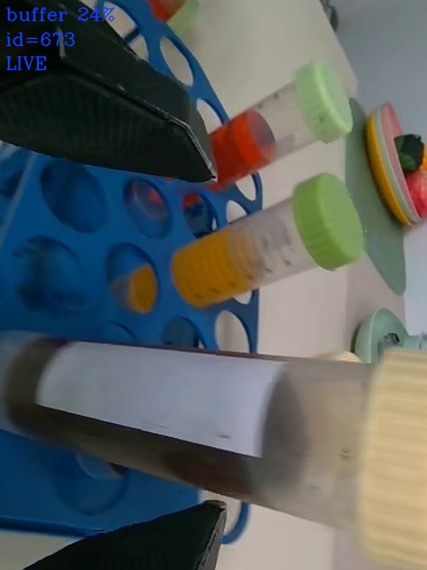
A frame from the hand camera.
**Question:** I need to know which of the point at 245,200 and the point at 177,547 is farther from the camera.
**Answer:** The point at 245,200

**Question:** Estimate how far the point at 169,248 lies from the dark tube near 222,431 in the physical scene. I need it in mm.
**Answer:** Approx. 125 millimeters

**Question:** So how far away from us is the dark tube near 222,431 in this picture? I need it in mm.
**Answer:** Approx. 81 millimeters

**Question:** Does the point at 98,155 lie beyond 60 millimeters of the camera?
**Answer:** Yep

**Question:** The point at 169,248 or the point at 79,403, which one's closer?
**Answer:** The point at 79,403

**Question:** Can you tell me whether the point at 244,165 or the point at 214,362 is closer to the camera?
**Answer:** The point at 214,362

